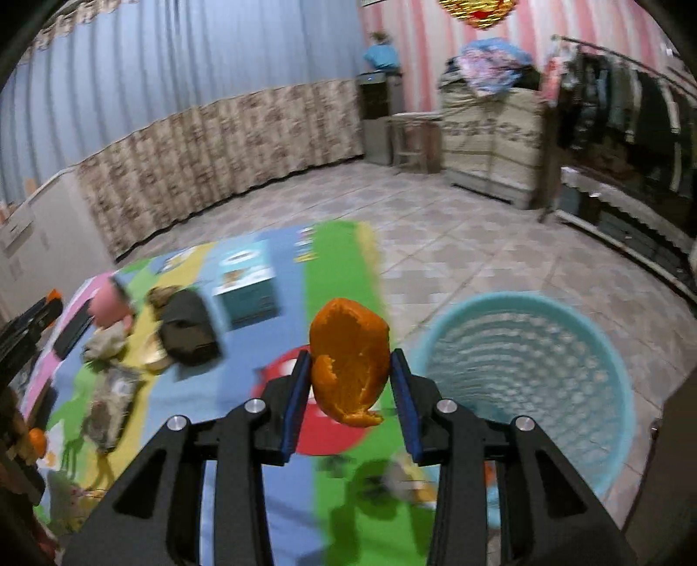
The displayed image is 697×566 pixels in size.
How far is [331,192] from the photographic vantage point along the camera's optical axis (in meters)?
2.044

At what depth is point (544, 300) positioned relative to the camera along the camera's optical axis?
25.0 centimetres

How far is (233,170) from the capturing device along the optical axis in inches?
83.57

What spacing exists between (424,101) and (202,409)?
9.342 feet

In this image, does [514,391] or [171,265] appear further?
[171,265]

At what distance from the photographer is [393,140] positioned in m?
2.341

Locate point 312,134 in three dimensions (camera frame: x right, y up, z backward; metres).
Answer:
(-0.379, 1.532, -2.402)

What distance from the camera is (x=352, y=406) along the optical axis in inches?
3.85

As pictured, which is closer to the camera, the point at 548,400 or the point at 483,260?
the point at 548,400

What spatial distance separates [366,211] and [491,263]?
2.820 ft

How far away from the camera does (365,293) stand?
33.1 centimetres

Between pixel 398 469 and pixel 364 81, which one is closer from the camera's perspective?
pixel 398 469

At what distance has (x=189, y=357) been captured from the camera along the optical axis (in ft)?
0.833

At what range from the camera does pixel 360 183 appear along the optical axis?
7.073 ft

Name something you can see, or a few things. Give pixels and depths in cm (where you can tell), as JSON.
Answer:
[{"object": "orange peel", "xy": [349, 369], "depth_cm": 10.5}, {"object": "blue basket", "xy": [610, 348]}]

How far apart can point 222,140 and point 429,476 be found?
2540 mm

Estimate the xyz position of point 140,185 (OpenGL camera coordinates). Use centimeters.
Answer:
(-172.8, 82.9, -159.6)

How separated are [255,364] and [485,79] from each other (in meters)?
1.913
